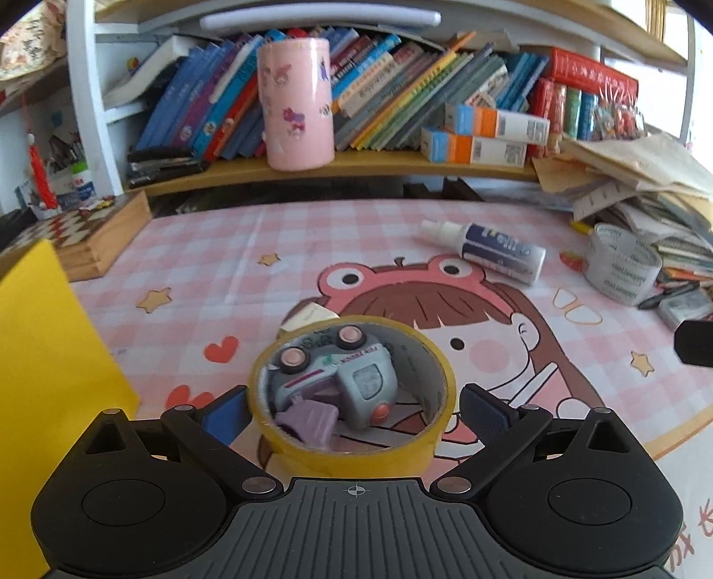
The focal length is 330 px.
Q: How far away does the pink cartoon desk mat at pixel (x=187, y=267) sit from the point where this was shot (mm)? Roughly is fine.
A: 283 millimetres.
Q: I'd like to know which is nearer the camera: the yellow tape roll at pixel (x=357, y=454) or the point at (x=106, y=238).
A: The yellow tape roll at pixel (x=357, y=454).
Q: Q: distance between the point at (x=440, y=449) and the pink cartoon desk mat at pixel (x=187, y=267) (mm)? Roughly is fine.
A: 263 millimetres.
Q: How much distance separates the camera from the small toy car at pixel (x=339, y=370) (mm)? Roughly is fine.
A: 146 millimetres.
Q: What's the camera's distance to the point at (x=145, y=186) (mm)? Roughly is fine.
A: 380 millimetres.
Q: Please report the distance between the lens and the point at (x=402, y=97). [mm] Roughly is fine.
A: 380 millimetres.
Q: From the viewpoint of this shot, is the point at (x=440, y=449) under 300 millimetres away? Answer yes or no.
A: Yes.
